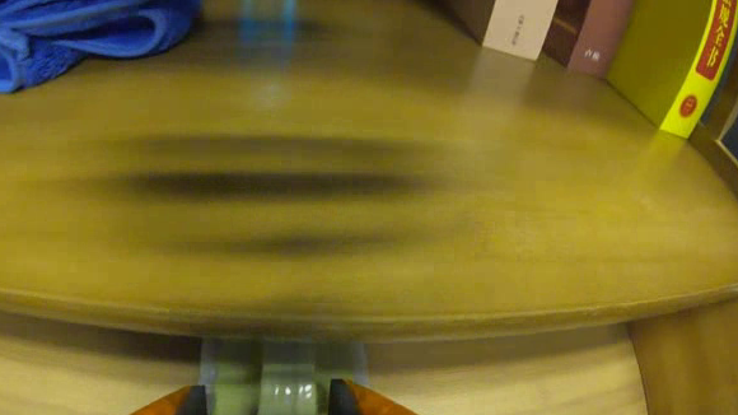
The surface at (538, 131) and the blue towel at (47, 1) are 0.236m apart.
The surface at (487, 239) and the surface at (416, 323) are 0.040m apart.
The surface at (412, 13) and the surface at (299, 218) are 0.274m apart.
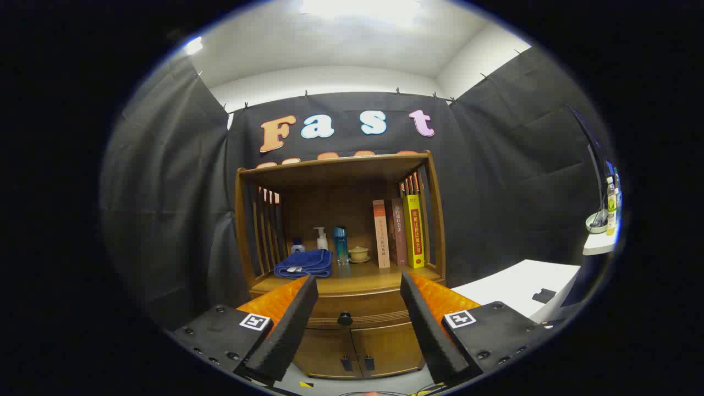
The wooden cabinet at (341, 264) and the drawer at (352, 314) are 0.374m apart.
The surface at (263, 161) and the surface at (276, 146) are 0.194m apart.
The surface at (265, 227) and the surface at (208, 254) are 0.722m apart.
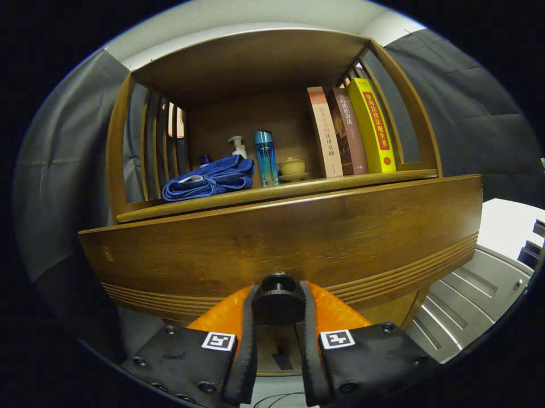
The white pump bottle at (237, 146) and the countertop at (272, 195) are 0.440m apart.
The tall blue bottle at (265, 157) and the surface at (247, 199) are 0.376m apart.
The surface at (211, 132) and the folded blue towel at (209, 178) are 0.384m apart.
